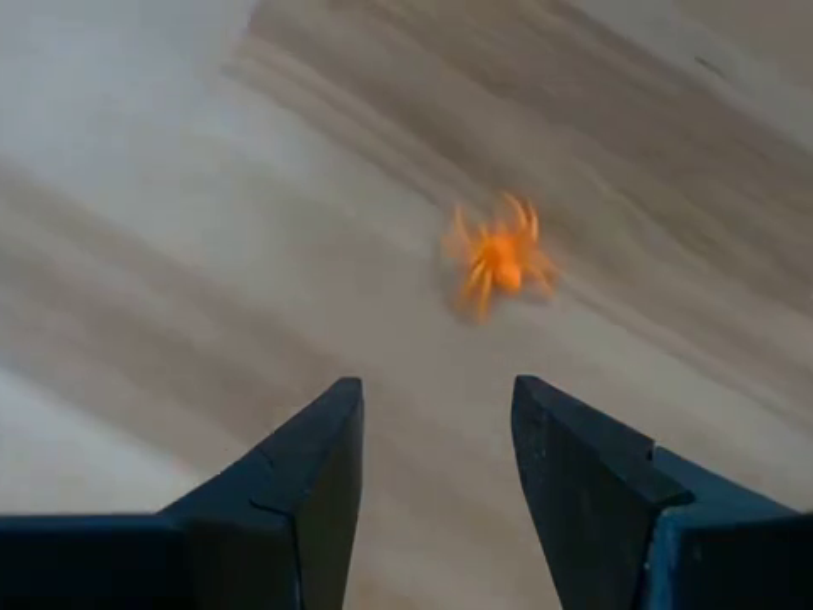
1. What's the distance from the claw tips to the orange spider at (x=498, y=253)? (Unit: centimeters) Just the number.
5.8
